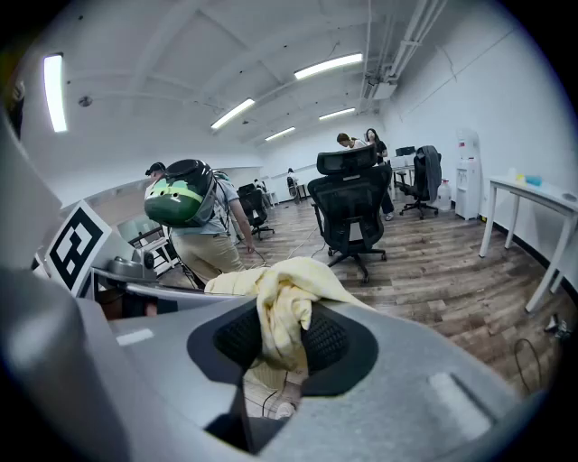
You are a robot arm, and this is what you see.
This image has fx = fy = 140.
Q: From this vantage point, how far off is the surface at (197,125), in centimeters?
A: Around 295.0 centimeters.
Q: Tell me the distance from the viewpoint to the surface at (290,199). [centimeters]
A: Around 631.5 centimeters.
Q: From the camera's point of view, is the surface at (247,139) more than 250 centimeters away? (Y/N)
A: Y.
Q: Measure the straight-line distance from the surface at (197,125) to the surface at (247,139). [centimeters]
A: Around 229.1 centimeters.
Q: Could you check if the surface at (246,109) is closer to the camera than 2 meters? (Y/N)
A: N.
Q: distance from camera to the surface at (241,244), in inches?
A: Around 111.0 inches.
